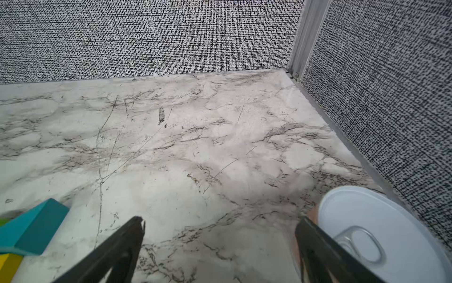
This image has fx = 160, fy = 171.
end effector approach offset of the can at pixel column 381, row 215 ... 15 millimeters
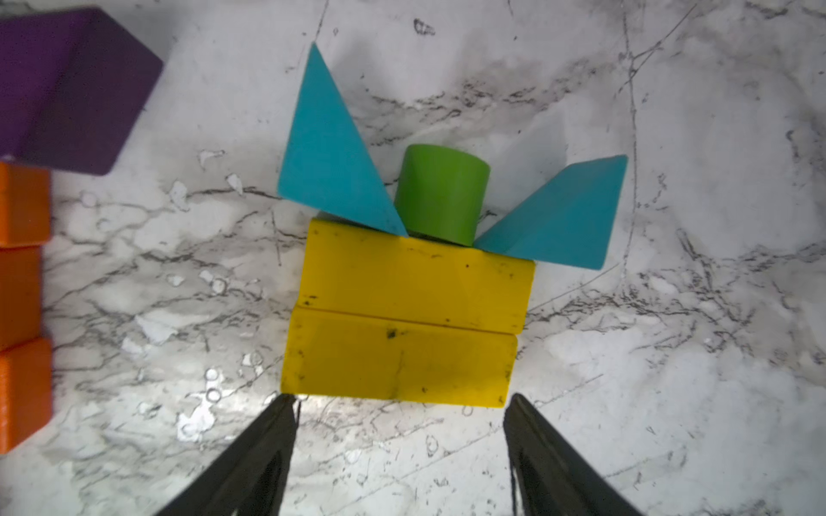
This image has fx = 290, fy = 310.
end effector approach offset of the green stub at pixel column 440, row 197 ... 40 millimeters
